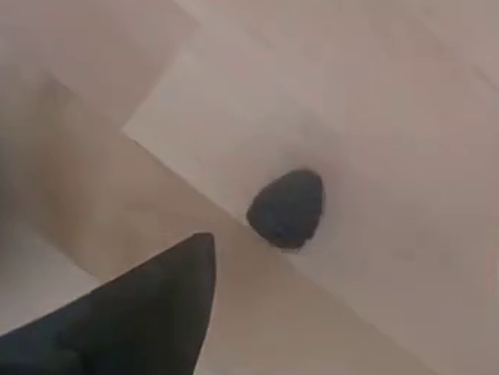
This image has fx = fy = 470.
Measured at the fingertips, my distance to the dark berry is 5.5 cm.
